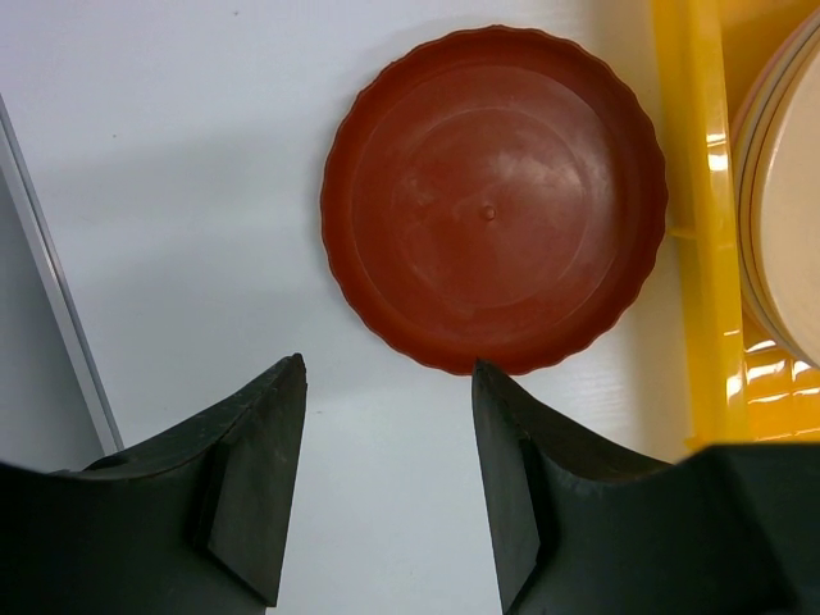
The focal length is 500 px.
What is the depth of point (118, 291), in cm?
28.5
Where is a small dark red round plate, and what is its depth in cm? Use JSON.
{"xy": [493, 191], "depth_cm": 26.5}
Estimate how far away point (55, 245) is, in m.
0.28
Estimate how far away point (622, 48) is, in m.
0.25
